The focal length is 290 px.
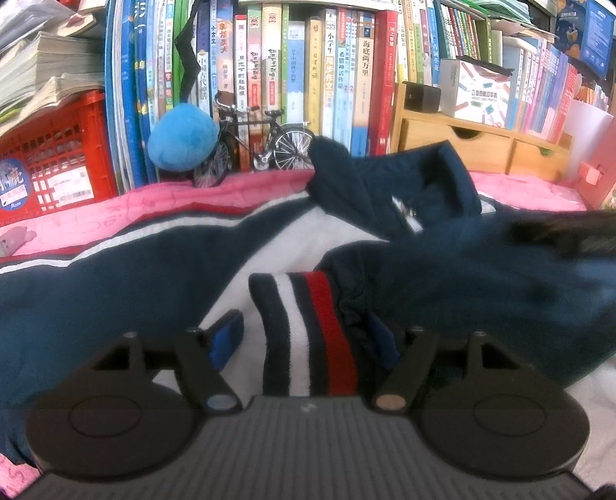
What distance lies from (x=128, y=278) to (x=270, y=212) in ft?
0.394

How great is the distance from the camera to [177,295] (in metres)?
0.157

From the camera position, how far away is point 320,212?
23.2cm

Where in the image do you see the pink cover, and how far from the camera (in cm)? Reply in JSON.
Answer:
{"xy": [126, 215], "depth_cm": 25.7}

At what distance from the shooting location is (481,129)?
0.367 meters

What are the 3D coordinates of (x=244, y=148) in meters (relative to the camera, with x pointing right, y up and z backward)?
(-0.076, 0.123, -0.328)

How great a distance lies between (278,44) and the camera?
0.939 feet

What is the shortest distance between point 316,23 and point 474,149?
0.985 ft

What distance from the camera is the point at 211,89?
29.1 centimetres

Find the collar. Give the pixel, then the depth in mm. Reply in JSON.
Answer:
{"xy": [404, 185], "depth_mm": 286}

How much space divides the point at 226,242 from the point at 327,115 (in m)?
0.257

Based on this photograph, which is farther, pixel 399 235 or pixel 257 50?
pixel 257 50

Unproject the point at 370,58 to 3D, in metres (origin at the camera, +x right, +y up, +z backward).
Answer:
(0.084, 0.256, -0.318)

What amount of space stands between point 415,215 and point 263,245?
14.9cm

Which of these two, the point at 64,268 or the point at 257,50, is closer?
the point at 64,268

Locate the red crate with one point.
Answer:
[53, 162]

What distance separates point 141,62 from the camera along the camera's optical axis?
22.5 centimetres

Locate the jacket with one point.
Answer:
(462,281)

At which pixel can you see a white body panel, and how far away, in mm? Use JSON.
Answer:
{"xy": [292, 239], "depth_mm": 205}

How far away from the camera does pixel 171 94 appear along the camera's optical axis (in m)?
0.262

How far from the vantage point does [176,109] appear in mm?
250

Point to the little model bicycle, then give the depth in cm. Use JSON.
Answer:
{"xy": [253, 150], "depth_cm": 33.2}
